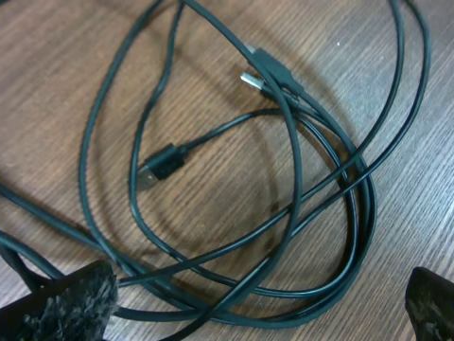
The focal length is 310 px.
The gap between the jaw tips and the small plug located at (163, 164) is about 3.3 in.
